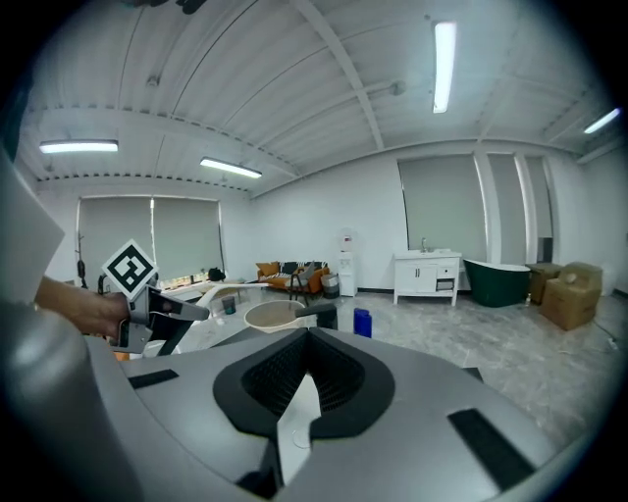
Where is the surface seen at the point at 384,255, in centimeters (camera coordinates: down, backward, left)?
(-0.9, -256.7, -135.5)

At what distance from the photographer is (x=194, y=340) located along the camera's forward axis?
1456 millimetres

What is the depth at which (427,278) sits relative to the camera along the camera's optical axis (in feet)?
6.051

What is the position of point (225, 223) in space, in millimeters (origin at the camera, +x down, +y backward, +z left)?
(-864, -3528, 2238)

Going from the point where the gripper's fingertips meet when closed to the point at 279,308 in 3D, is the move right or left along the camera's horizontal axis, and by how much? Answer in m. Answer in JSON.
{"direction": "left", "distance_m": 0.364}

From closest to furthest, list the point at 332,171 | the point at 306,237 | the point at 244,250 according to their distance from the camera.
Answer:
the point at 332,171 → the point at 306,237 → the point at 244,250

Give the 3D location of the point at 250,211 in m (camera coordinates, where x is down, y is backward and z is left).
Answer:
(-1.325, -4.116, 1.775)

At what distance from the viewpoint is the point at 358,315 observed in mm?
288

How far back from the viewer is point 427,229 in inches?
86.00

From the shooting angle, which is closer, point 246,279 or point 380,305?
point 380,305

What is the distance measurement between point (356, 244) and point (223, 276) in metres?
3.304

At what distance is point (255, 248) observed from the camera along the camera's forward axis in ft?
14.174

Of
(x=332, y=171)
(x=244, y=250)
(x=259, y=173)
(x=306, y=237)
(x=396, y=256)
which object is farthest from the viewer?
(x=244, y=250)

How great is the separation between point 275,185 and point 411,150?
3.072 metres

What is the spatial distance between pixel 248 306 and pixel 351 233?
237.3 centimetres

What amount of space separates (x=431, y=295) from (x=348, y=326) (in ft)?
4.473

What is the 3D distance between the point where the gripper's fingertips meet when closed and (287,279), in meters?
3.042

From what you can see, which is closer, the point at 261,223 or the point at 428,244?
the point at 428,244

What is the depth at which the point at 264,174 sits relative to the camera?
3093 millimetres

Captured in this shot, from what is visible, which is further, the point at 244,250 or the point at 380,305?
the point at 244,250

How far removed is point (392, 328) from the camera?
1.524 metres

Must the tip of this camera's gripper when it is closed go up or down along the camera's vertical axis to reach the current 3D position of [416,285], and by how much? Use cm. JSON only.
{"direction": "down", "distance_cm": 39.9}

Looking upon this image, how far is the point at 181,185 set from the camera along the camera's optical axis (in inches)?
98.78

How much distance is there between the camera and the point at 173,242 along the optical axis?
259.2cm

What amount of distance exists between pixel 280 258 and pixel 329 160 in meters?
2.617

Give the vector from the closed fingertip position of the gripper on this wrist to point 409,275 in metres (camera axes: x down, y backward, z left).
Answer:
(0.236, -1.879, -1.501)

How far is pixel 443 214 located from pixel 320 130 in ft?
8.044
